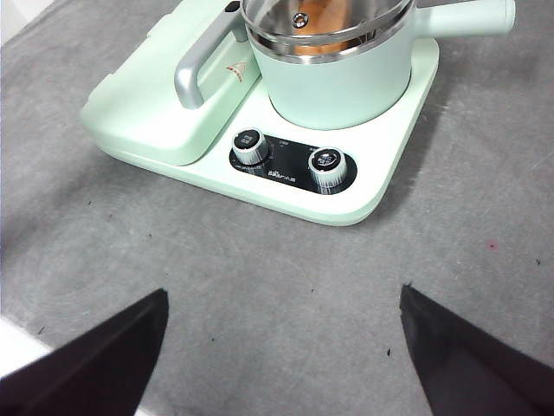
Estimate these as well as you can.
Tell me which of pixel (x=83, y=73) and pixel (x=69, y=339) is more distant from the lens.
My answer is pixel (x=83, y=73).
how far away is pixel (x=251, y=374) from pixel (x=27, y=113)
Somewhere around 55.8 centimeters.
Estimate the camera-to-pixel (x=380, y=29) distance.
31.8 centimeters, roughly.
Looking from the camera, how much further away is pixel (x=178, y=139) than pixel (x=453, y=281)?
About 5.1 centimeters.
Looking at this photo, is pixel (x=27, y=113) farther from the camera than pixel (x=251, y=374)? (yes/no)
Yes
